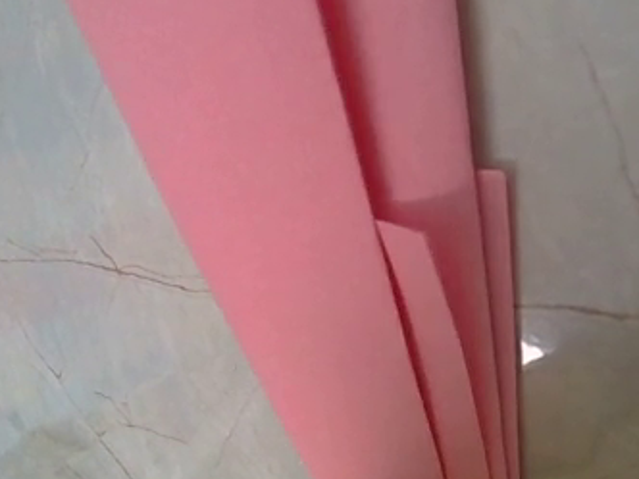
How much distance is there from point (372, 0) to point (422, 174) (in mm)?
16

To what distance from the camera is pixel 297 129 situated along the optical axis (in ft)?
0.260

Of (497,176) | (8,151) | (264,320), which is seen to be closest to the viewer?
(497,176)

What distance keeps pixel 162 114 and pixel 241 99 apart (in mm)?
17

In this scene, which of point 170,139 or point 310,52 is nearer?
point 310,52

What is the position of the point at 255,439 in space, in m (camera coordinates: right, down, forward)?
(-0.009, 0.028, 0.104)

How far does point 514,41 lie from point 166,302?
0.067 meters

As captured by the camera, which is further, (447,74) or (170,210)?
(170,210)

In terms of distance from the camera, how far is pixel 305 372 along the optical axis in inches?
3.56

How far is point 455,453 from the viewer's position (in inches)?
2.99

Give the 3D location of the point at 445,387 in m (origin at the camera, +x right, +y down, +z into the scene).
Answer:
(0.013, 0.015, 0.074)

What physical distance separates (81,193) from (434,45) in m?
0.072

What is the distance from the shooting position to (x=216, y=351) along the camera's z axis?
4.15 inches

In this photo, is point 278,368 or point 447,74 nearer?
point 447,74

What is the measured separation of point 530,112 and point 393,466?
1.66 inches

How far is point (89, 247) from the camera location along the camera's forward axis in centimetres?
12.3

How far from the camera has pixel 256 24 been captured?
3.10 inches

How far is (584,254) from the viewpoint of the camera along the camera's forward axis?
6.2cm

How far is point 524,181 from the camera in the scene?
6.5 cm

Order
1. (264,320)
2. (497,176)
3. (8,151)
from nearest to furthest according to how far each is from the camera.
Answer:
(497,176) < (264,320) < (8,151)

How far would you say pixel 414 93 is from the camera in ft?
0.226

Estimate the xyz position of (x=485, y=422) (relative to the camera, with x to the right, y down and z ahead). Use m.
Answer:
(0.016, 0.018, 0.072)

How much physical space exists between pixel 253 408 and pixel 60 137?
5.2 cm
